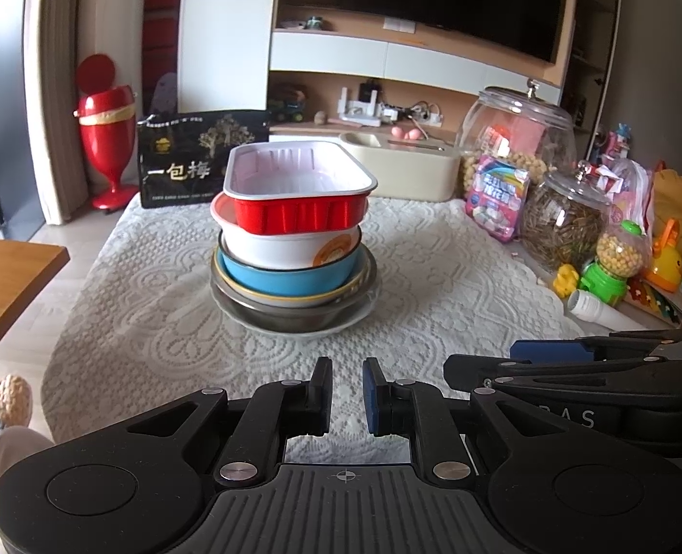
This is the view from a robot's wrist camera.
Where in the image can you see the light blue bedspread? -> This photo doesn't show any light blue bedspread.
Give a pixel on a black bag, and its distance along the optical axis in centimeters. -> (189, 162), 56.2 cm
Which object, the point at (479, 142) or the point at (165, 435), has more distance to the camera? -> the point at (479, 142)
What is the direct line distance between the point at (465, 40) and the white bowl at (285, 249)? -> roughly 208.3 cm
Tell me whether the point at (404, 487) is closer to the camera than the point at (206, 88). -> yes
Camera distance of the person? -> I can't tell, because I don't see any person.
